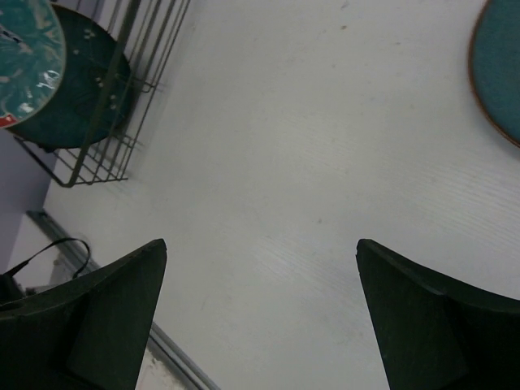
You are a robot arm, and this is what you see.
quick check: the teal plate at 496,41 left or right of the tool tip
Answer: right
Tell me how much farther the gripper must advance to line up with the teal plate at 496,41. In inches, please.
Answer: 7.9 inches
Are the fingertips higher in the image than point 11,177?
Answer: no
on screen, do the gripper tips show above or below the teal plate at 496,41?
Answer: below
